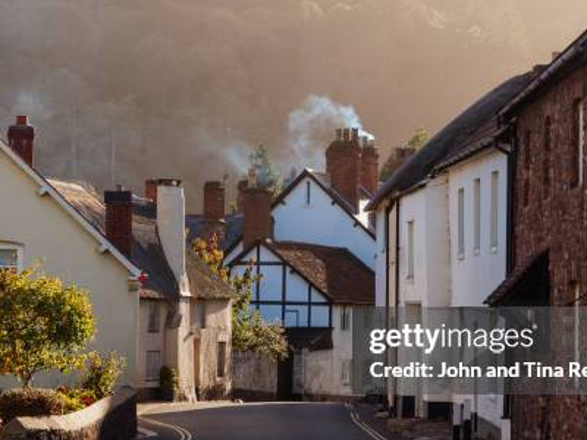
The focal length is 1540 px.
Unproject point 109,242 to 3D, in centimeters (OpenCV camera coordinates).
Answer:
(-505, 62, 4212)

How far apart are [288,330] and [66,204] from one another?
27.8m

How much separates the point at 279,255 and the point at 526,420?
39.9 meters

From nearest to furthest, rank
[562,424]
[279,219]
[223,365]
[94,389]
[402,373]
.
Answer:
[562,424], [94,389], [402,373], [223,365], [279,219]

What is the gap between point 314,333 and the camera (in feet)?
223

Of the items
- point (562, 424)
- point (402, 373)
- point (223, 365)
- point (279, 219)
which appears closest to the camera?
point (562, 424)

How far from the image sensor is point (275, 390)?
223 feet

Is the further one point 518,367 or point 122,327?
point 122,327

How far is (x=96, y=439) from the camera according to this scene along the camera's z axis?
93.1 ft

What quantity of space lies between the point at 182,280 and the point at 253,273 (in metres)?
14.7

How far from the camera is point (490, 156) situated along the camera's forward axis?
3385cm

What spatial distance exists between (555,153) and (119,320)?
62.9 feet

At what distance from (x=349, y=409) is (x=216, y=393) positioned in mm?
11239

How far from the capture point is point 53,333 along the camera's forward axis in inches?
1258

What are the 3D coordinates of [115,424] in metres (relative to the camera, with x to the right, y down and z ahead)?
(-3.71, 4.26, 31.84)

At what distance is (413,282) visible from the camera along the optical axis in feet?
146

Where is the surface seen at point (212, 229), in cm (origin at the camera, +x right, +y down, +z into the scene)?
(-405, 47, 7633)

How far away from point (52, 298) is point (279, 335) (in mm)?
34112

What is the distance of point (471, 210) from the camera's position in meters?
36.6

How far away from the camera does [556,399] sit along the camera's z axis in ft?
84.4

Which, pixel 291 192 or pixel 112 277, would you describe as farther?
pixel 291 192

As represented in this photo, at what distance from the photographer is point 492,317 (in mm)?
33154

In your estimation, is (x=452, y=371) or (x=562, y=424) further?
(x=452, y=371)
